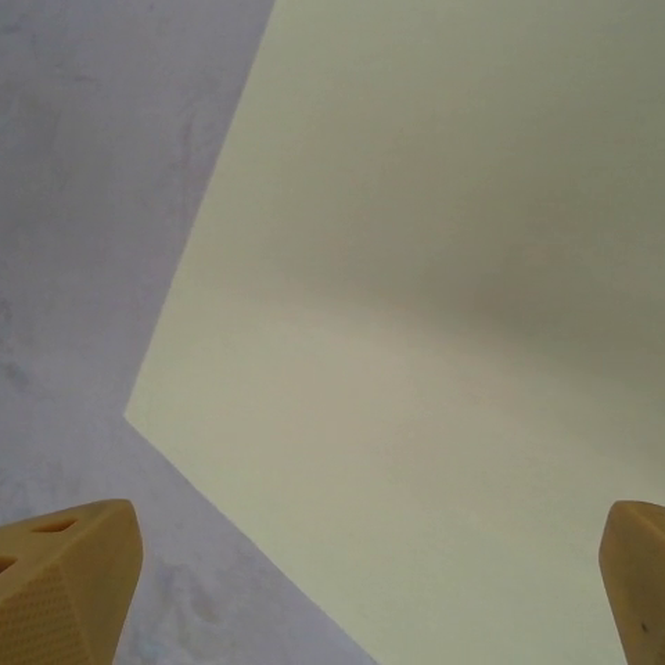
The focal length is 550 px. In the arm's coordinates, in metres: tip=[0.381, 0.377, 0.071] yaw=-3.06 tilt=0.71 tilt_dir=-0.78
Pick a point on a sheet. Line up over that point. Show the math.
Sheet: pixel (481, 277)
Going straight down, the gripper lands at: (475, 469)
Error right in the image: about 0.003 m
Error up in the image: about 0.050 m
Image right, in the arm's axes = (cos(yaw), sin(yaw)) = (cos(-3.06), sin(-3.06)) = (-0.997, -0.082)
Image up, in the arm's axes = (-sin(yaw), cos(yaw)) = (0.082, -0.997)
Move = error right * image right + error up * image up = 0.003 * (-0.997, -0.082) + 0.050 * (0.082, -0.997) = (0.001, -0.050) m
Target = tip + move = (0.381, 0.377) + (0.001, -0.050) = (0.382, 0.327) m
Distance to move = sqrt(0.001^2 + (-0.050)^2) = 0.050 m
Lined up to begin with (within 0.02 m)? 0.050 >= 0.02, so no
